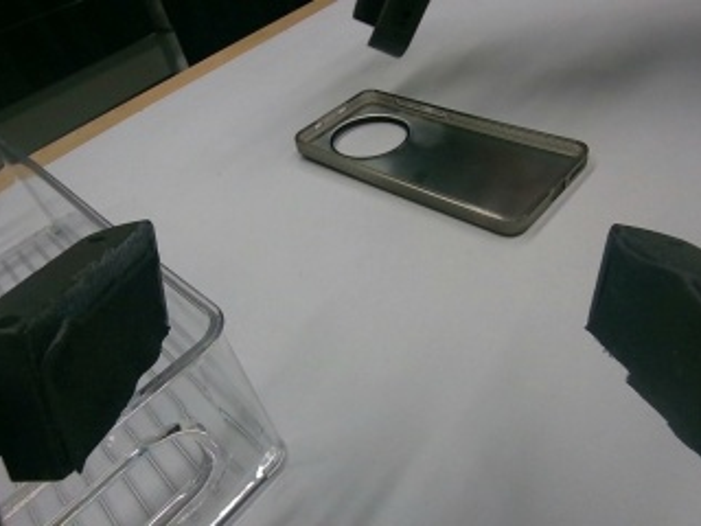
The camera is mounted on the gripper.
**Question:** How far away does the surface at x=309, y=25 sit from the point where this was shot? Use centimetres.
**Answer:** That's 54 centimetres.

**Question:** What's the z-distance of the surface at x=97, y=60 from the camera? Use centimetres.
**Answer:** Around 168 centimetres.

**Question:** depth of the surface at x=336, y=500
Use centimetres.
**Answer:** About 16 centimetres.

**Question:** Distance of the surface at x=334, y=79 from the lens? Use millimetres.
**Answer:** That's 413 millimetres.

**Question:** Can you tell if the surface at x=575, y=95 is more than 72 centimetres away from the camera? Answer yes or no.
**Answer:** no

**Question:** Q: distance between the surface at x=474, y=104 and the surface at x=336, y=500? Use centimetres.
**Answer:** Roughly 28 centimetres in a straight line.

